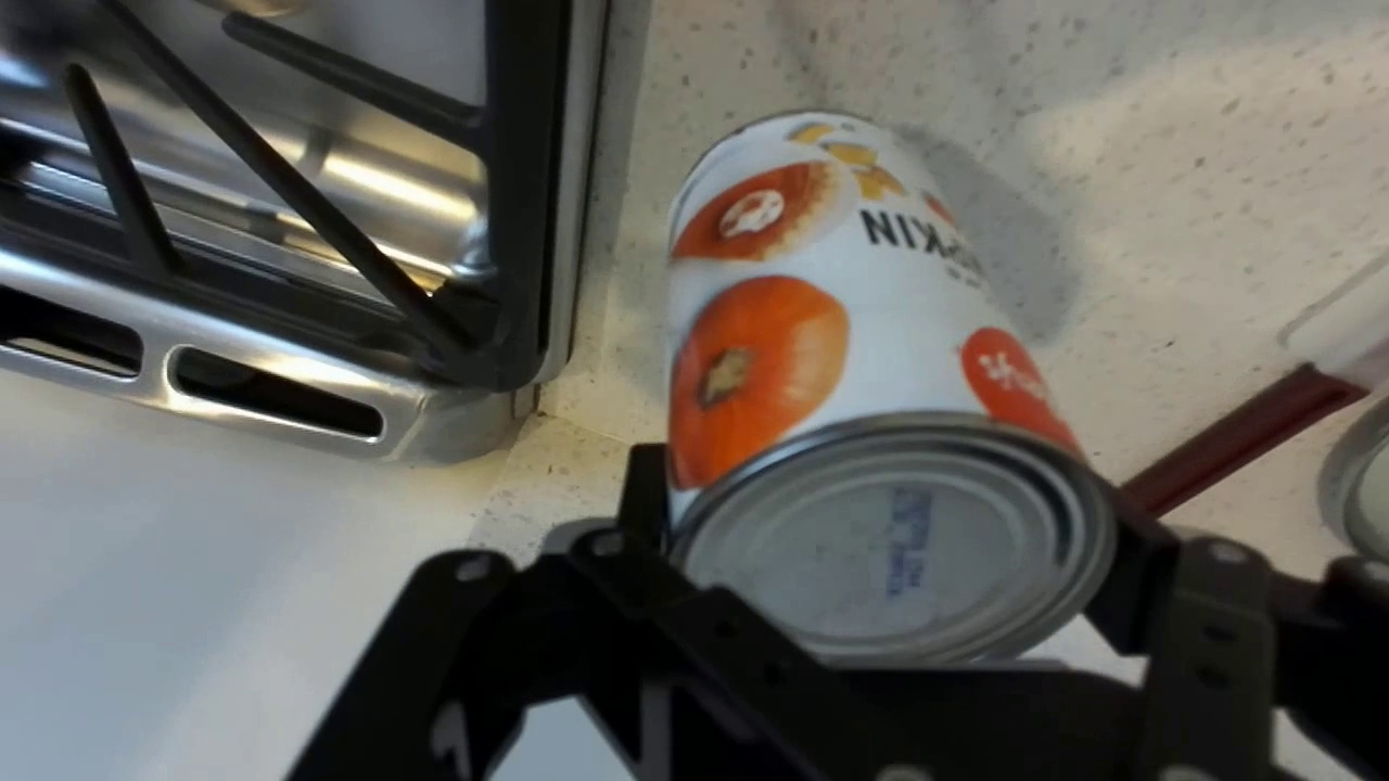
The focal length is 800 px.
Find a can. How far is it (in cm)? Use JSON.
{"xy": [890, 497], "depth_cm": 12.6}
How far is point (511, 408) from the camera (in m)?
0.365
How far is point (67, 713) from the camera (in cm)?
31.2
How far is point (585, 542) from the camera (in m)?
0.118
